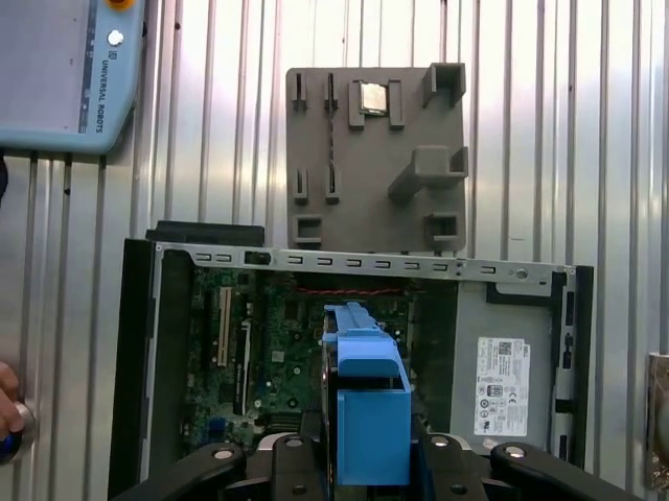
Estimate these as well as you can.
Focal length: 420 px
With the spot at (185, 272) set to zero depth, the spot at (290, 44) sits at 79 millimetres.
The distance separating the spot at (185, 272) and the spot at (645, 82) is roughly 588 millimetres.
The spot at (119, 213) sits 485 millimetres from the camera.
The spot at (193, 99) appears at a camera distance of 491 millimetres.
